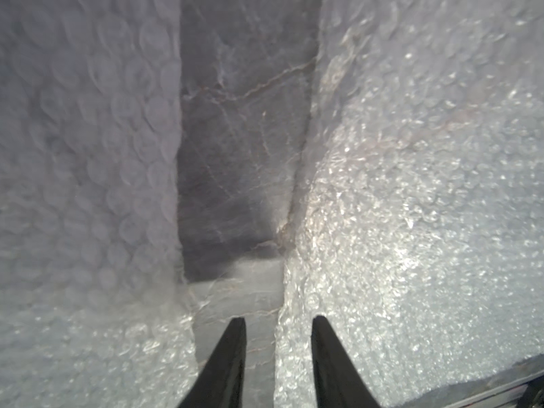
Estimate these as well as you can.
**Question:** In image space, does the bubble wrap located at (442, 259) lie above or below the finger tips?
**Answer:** Above

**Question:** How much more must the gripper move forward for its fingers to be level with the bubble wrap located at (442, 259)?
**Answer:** 5.4 cm

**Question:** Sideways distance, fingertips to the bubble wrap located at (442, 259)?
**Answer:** Right 10.9 cm

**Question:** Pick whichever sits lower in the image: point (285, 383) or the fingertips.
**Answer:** Point (285, 383)

